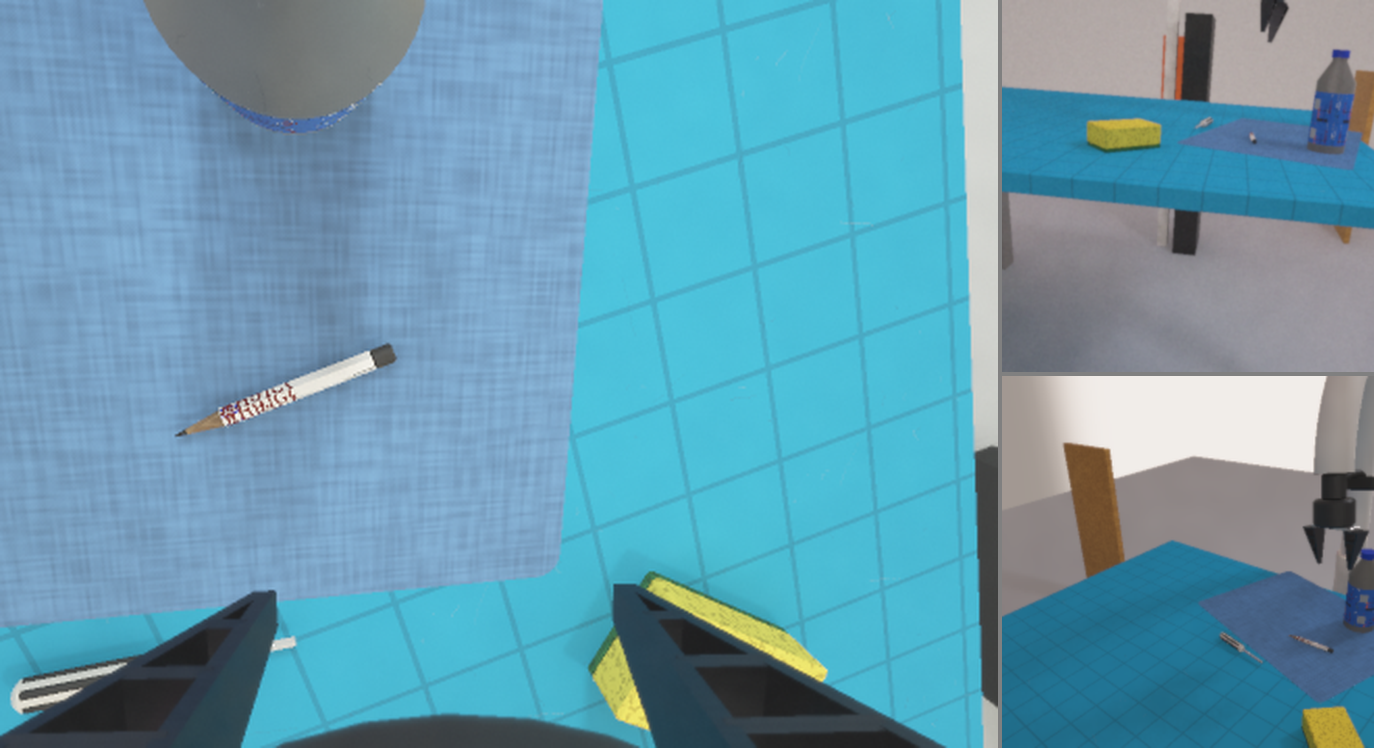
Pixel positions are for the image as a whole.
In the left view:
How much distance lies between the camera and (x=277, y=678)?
1.168ft

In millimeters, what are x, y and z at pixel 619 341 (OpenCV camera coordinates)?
(58, -16, 355)

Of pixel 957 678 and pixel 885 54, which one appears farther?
pixel 957 678

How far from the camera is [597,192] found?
331mm

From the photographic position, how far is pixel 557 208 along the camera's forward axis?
328 millimetres

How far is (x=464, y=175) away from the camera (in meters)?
0.312

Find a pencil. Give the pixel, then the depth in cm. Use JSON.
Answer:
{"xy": [296, 389], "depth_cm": 30.9}

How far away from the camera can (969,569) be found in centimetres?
46.4

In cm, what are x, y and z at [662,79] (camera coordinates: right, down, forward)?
(7.2, -13.1, 32.5)

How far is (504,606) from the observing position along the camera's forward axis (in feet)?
1.247

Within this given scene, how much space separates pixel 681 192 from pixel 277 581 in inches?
10.50

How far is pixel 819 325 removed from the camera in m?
0.384

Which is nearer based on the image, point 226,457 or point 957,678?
point 226,457

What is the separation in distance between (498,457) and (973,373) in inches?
64.53

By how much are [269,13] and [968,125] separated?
1.669 meters

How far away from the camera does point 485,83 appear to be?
11.97 inches

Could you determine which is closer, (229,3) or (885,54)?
(229,3)

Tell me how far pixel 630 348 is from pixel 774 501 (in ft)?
0.430
